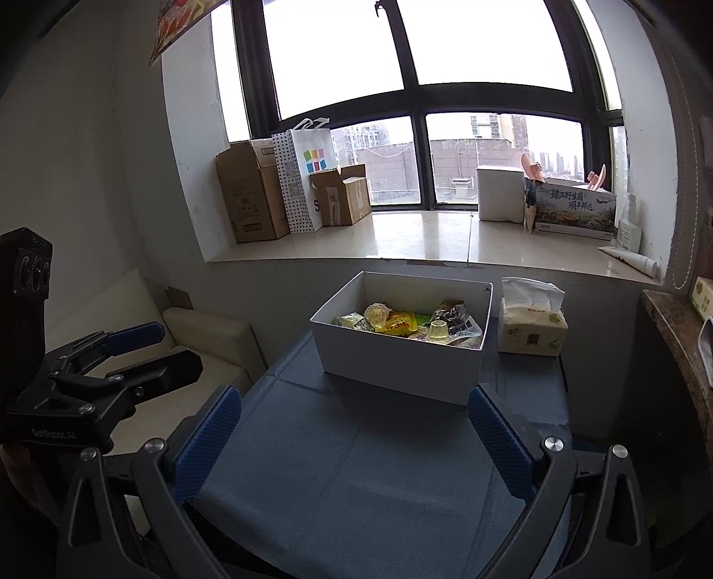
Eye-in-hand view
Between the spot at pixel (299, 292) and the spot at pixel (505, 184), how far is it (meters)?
0.745
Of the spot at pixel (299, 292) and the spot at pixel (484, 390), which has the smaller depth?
spot at pixel (484, 390)
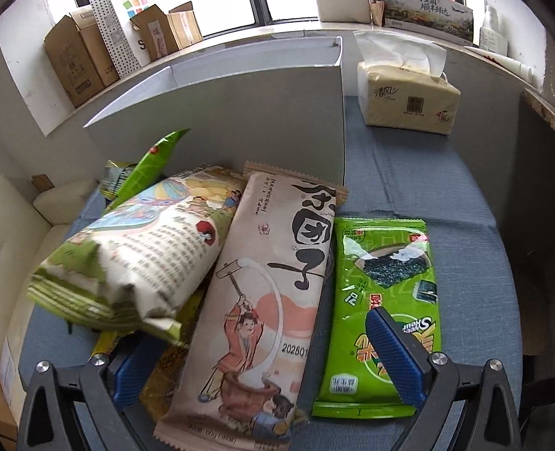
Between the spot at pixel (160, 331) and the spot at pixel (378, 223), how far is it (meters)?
0.163
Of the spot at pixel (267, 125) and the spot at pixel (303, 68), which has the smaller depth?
spot at pixel (303, 68)
